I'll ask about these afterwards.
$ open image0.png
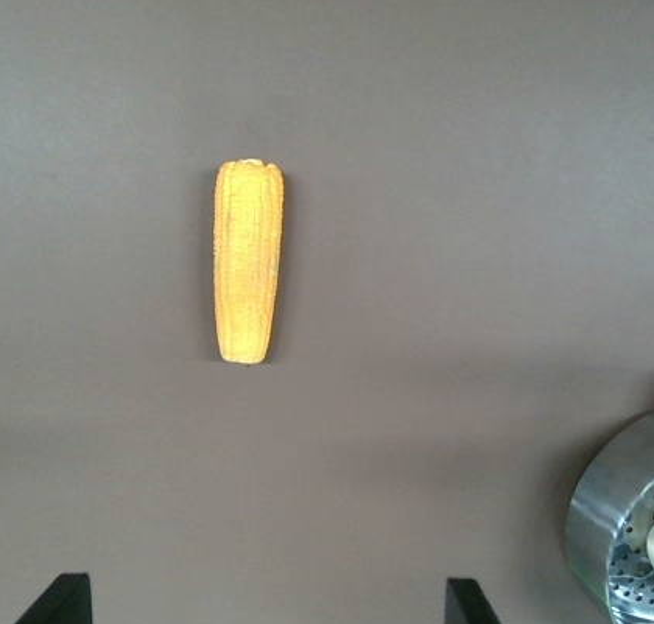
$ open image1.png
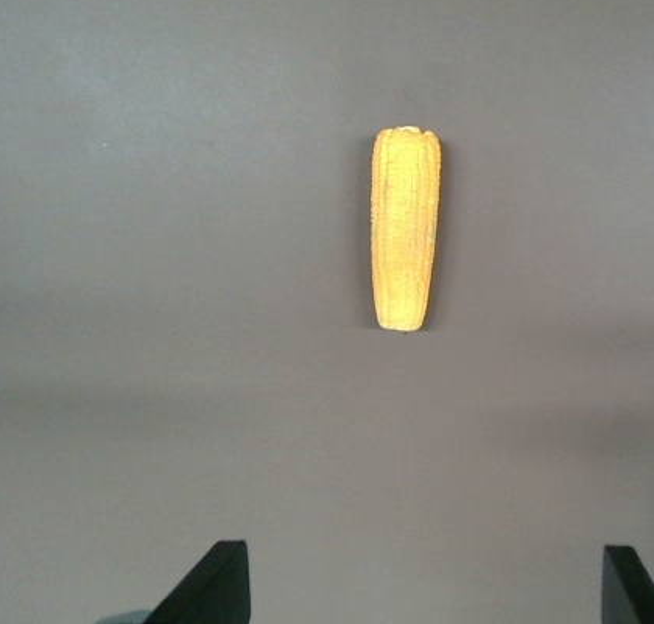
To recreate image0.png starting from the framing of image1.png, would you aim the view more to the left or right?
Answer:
right
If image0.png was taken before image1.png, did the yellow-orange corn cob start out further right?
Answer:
no
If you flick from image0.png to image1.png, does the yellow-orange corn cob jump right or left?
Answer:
right
